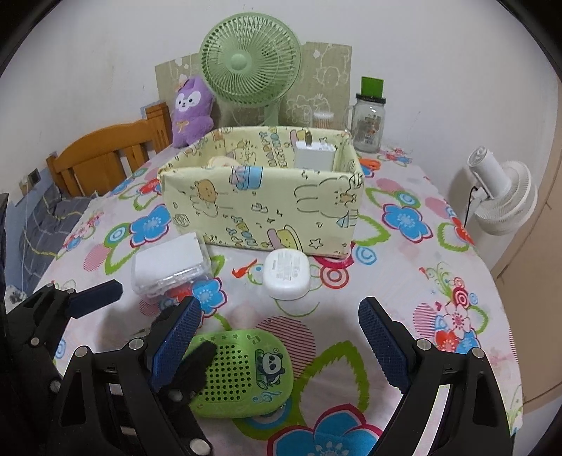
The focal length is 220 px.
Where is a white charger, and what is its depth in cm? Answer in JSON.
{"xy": [313, 154], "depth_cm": 23.2}
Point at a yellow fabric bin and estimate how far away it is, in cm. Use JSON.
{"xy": [260, 207], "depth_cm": 19.0}
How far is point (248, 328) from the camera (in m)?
0.173
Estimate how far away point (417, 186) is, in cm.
34.5
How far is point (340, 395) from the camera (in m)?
0.127
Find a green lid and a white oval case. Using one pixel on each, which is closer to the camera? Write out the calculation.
Green lid: at (372, 87), depth ≈ 35.4 cm
White oval case: at (287, 274), depth ≈ 19.0 cm
Compare the depths: 19.0 < 35.4
Closer: white oval case
